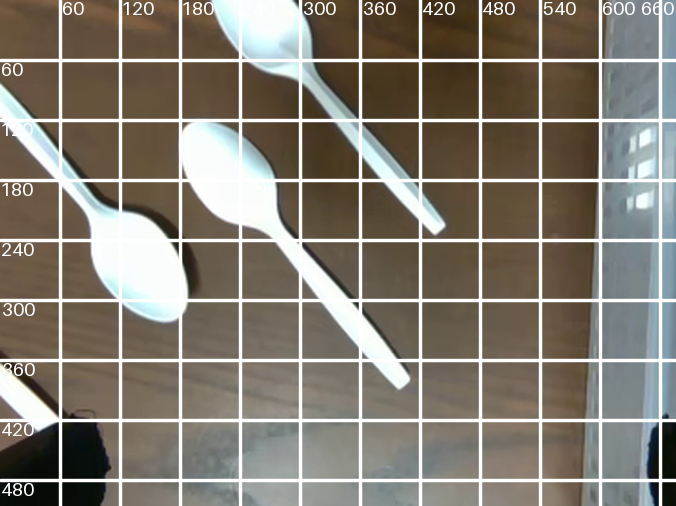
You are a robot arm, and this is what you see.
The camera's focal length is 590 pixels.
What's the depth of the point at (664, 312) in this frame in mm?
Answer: 207
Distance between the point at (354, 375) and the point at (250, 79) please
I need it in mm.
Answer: 158
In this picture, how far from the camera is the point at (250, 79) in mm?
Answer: 301
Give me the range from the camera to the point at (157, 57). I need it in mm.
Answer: 302
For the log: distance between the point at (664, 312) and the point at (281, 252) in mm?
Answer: 173
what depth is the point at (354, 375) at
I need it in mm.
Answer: 295
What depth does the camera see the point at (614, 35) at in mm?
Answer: 281
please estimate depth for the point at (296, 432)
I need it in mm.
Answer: 295
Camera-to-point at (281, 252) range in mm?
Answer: 298
